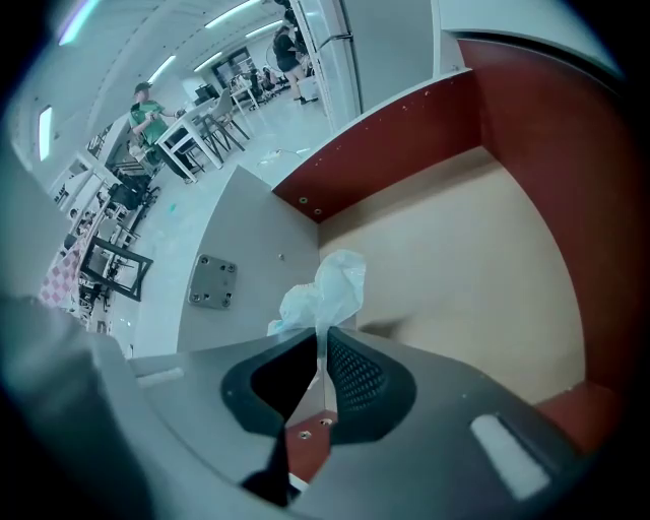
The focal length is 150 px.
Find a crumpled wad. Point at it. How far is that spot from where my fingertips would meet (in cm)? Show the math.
Where the fingertips would meet: pixel (315, 324), depth ≈ 10.7 cm
Crumpled wad: pixel (328, 287), depth ≈ 10.6 cm
Ahead = object depth − fingertip depth = 10.6 − 10.7 = -0.1 cm
Right of the fingertips ≈ 0.9 cm
Down from the fingertips ≈ -2.8 cm
Total distance = √(ahead² + right² + down²) = √((-0.1)² + 0.9² + (-2.8)²) = 2.9 cm
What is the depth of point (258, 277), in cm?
14.1
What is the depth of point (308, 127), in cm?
142.5
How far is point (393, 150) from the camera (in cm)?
14.1
